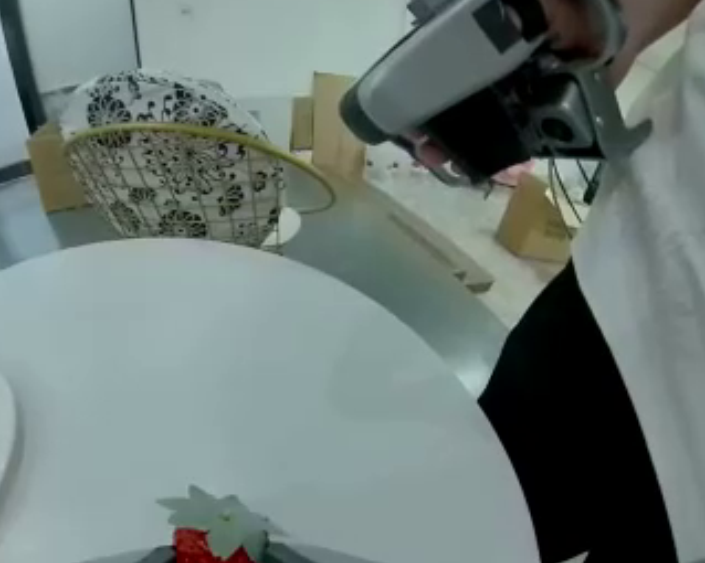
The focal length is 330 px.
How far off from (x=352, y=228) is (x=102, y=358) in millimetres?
2029

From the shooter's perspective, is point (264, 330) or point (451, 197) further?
point (451, 197)

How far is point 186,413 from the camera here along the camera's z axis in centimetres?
14.2

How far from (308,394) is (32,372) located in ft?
0.56

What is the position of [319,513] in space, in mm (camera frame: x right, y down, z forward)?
(-8, 96, 121)

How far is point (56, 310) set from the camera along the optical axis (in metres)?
0.18

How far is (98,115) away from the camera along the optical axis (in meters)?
0.39

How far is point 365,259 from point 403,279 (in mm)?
221

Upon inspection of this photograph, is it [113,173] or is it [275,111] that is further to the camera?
[275,111]

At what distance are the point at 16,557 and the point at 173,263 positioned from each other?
0.24 m

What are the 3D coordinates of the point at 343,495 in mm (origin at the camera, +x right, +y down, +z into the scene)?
(2, 92, 131)

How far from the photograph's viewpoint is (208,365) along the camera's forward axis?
17.3cm

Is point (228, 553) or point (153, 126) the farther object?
point (153, 126)

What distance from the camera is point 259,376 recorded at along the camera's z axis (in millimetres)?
176

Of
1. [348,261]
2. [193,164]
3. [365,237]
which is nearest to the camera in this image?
[193,164]

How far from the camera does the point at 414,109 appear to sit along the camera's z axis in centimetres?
14.0

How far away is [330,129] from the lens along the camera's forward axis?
3270mm

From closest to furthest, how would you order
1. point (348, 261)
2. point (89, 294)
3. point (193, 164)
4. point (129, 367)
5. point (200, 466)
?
point (200, 466) → point (129, 367) → point (89, 294) → point (193, 164) → point (348, 261)

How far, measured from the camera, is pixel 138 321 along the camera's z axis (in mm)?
189

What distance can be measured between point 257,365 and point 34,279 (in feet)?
0.72

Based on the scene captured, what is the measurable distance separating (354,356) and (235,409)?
82 mm

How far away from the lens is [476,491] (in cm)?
14.9

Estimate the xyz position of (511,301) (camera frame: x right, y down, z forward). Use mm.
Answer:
(1062, 92, 2357)
